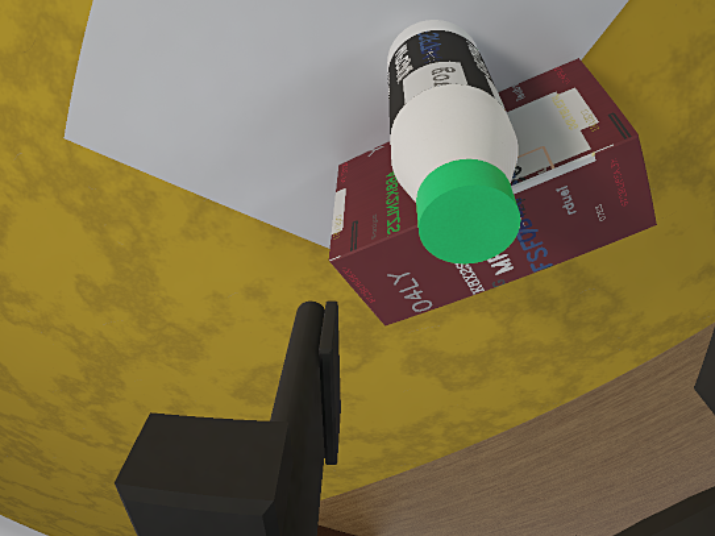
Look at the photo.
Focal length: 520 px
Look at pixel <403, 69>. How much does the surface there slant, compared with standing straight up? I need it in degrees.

0

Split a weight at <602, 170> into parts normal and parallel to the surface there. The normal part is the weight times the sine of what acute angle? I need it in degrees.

90

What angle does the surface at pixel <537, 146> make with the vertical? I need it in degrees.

0

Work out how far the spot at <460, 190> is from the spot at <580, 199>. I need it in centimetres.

8.3

